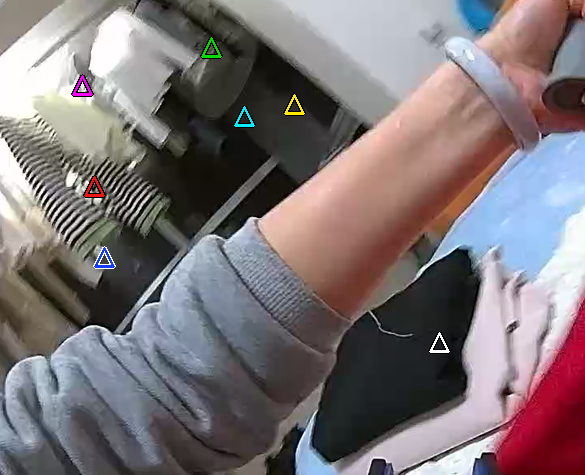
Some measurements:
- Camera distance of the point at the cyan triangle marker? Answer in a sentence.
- The scene depth at the point at the cyan triangle marker is 3.26 m.
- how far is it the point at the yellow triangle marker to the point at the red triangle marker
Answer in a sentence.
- The vector from the point at the yellow triangle marker to the point at the red triangle marker has a length of 1.49 m.
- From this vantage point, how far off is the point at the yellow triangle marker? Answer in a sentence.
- The scene depth at the point at the yellow triangle marker is 3.29 m.
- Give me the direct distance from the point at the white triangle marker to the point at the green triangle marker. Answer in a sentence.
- distance from the point at the white triangle marker to the point at the green triangle marker is roughly 2.21 m
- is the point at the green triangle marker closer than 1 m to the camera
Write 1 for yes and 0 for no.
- 0
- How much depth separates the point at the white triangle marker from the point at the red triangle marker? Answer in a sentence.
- Relative to the camera, the point at the red triangle marker is deeper than the point at the white triangle marker by 1.82 m.
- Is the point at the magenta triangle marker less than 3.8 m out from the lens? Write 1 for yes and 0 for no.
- 1
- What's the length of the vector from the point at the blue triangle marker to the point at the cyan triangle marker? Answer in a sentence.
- The 3D distance between the point at the blue triangle marker and the point at the cyan triangle marker comes to 1.24 m.
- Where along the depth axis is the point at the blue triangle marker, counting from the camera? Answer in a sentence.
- From where the picture was taken, the point at the blue triangle marker is about 2.84 m away.
